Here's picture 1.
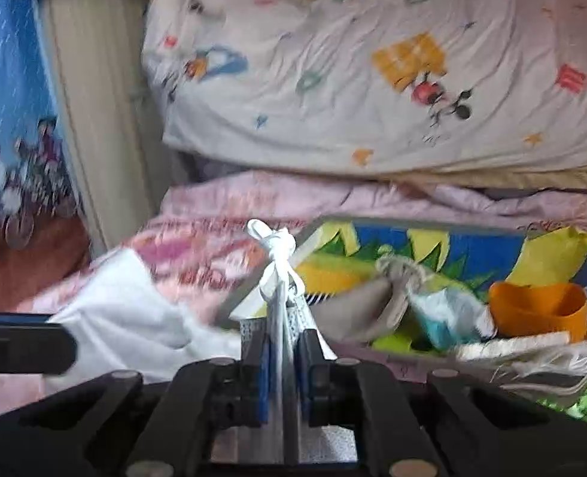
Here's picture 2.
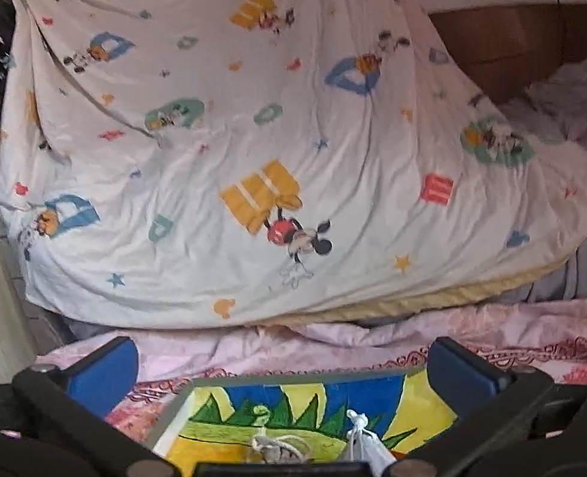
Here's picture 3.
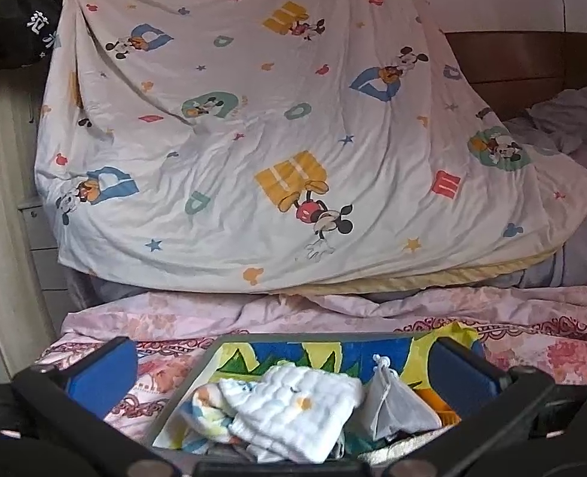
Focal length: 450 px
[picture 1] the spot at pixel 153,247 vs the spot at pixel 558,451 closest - the spot at pixel 558,451
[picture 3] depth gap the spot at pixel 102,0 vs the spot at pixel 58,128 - 15.8 cm
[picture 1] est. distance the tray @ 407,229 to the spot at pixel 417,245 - 2.8 cm
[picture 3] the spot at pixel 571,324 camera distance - 57.1 cm
